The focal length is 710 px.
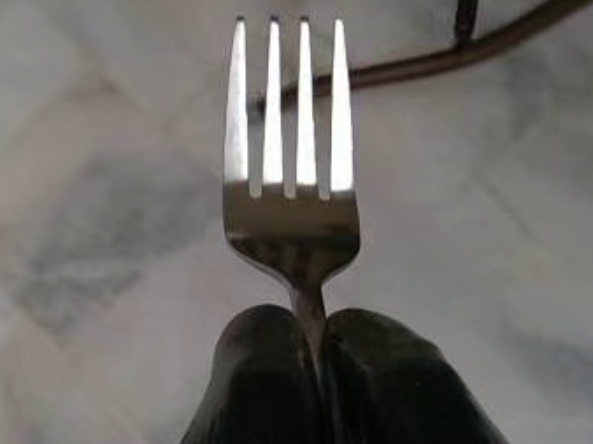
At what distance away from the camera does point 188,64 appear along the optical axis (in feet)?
2.796

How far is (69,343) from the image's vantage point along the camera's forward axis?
709 millimetres

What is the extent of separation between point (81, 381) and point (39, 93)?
358mm

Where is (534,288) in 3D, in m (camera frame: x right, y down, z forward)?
(0.246, 0.072, 0.771)

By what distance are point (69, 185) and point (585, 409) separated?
0.589m

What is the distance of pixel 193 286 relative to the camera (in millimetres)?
737

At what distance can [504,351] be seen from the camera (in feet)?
2.405

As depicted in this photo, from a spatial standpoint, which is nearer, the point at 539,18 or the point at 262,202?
the point at 262,202

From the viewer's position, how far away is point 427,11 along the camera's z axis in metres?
0.896

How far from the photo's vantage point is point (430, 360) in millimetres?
83

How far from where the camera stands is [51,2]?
0.874m

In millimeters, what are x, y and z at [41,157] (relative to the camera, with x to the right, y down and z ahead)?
(-298, -76, 799)

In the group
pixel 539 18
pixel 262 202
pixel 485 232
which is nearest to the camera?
pixel 262 202

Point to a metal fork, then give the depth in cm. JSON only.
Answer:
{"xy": [292, 222], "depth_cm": 11.8}

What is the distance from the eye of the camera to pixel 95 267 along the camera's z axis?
0.743 meters

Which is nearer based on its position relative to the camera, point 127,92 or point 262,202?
point 262,202

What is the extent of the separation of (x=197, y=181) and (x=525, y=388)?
1.323 ft
